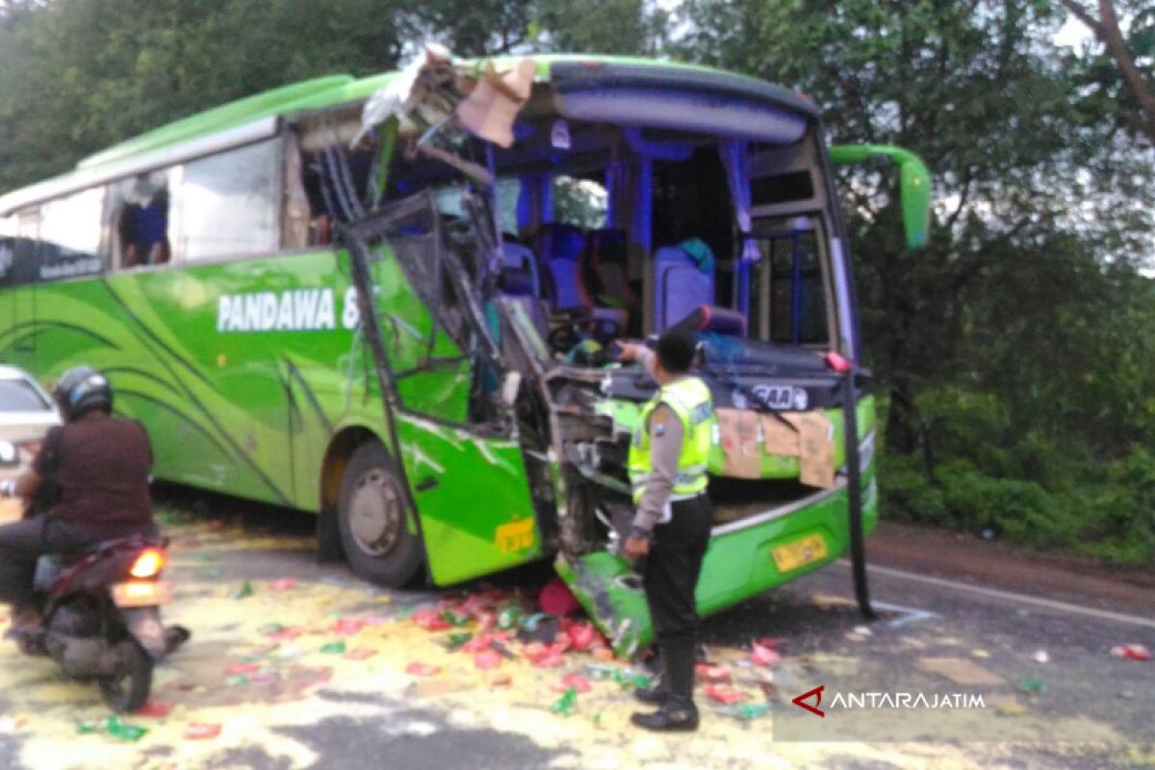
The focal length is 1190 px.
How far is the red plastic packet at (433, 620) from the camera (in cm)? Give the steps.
Endpoints: (412, 616), (455, 624)
True span ≈ 24.2 cm
Apparent span = √((455 − 412)² + (624 − 616)²) = 44 px
Distance = focal length × true span / apparent span = 1190 × 24.2 / 44 = 654.5 cm
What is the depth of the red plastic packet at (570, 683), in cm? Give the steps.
Endpoints: (553, 687), (590, 690)
True span ≈ 17.1 cm
Apparent span = √((590 − 553)² + (690 − 687)²) = 37 px
Distance = focal length × true span / apparent span = 1190 × 17.1 / 37 = 550.0 cm
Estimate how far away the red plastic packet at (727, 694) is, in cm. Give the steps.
Endpoints: (704, 690), (746, 697)
True span ≈ 19.7 cm
Apparent span = √((746 − 704)² + (697 − 690)²) = 43 px
Distance = focal length × true span / apparent span = 1190 × 19.7 / 43 = 545.2 cm
